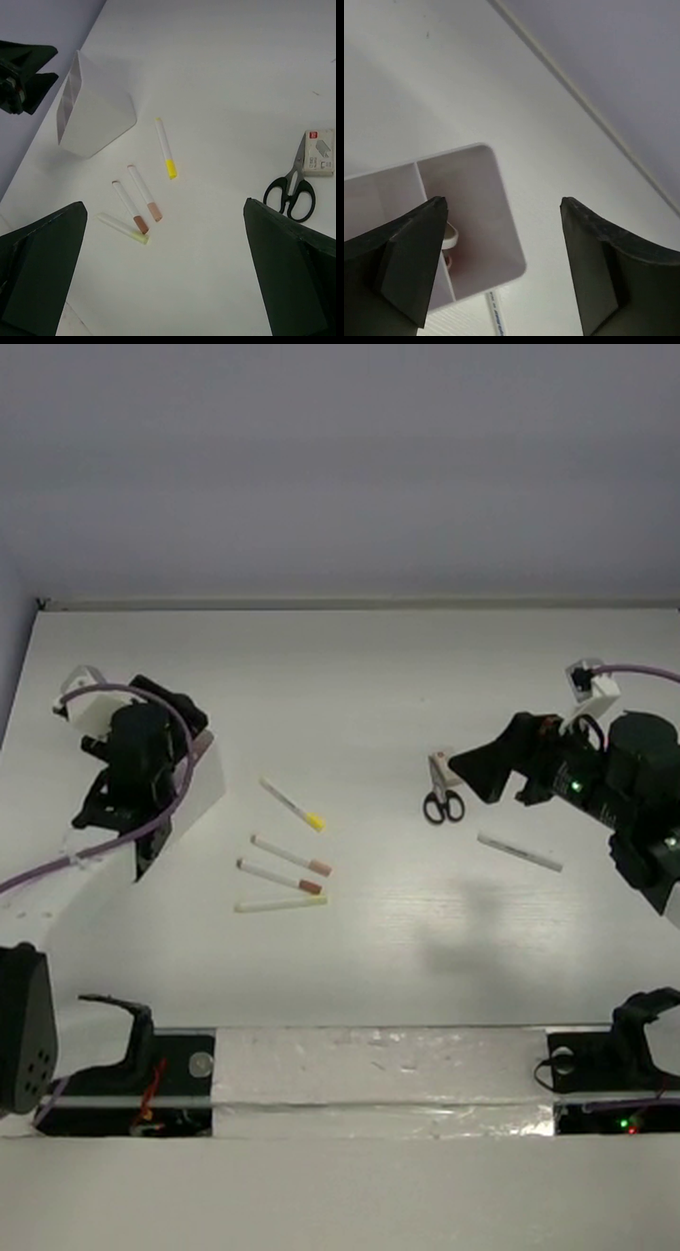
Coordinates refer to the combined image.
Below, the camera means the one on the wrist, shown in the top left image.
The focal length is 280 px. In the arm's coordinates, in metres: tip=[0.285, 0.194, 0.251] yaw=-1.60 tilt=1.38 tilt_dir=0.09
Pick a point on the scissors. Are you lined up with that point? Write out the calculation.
Scissors: at (291, 185)
Where the gripper would land if it went straight down: (275, 260)
Offset right in the picture ≈ 0.035 m
Offset up in the picture ≈ 0.085 m
Picture right, in the arm's axes = (cos(yaw), sin(yaw)) = (cos(-1.60), sin(-1.60)) = (-0.029, -1.000)
Picture up, in the arm's axes = (-sin(yaw), cos(yaw)) = (1.000, -0.029)
Move = offset right × picture right + offset up × picture up = 0.035 × (-0.029, -1.000) + 0.085 × (1.000, -0.029) = (0.084, -0.037) m
New position = tip + move = (0.285, 0.194) + (0.084, -0.037) = (0.369, 0.157) m
Distance to move = √(0.084² + (-0.037)²) = 0.092 m
Lined up (within 0.02 m)? 0.092 ≥ 0.02, so no
